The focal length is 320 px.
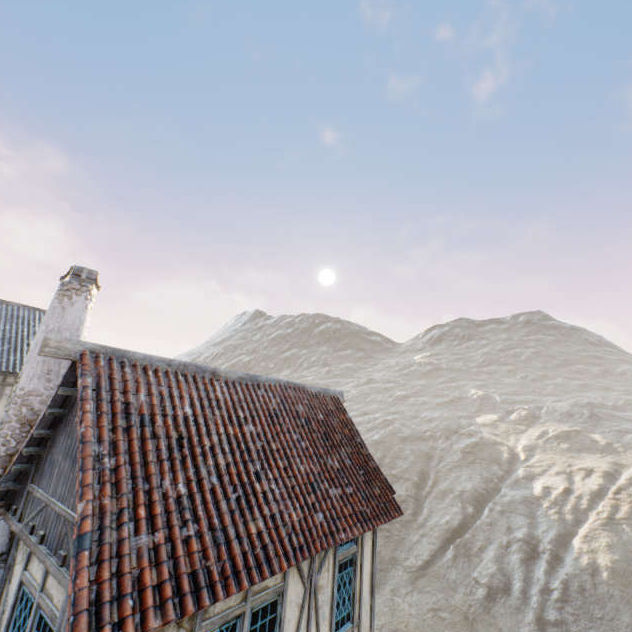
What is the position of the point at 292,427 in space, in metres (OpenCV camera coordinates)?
(-0.57, 2.73, 7.76)

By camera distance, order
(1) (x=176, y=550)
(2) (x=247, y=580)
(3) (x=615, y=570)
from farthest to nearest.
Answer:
(3) (x=615, y=570) → (2) (x=247, y=580) → (1) (x=176, y=550)

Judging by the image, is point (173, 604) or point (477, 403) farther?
point (477, 403)

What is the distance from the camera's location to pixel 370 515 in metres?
7.32

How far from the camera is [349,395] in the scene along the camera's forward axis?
219ft

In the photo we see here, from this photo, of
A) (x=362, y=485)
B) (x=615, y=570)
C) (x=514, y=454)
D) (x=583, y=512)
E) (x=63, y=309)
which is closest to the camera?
(x=63, y=309)

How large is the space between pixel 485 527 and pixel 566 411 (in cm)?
2972

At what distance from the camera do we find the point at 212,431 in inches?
232

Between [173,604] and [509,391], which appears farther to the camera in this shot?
[509,391]

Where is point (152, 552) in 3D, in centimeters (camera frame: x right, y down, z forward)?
(-198, 288, 387)

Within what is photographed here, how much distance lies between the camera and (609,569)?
807 inches

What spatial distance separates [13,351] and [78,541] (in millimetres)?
12479

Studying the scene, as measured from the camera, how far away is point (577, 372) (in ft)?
229

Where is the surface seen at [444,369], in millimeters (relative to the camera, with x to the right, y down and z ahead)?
(31005, 13147, 77068)

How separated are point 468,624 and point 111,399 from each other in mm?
25722

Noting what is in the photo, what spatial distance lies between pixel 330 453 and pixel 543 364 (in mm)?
85298

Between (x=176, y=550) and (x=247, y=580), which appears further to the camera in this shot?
(x=247, y=580)

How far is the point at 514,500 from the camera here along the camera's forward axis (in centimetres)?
2838

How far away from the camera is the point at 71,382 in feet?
17.5

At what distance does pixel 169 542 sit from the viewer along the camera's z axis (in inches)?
161

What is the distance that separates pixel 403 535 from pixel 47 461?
29.3 m

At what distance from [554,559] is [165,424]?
29.7 metres

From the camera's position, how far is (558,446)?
123 ft
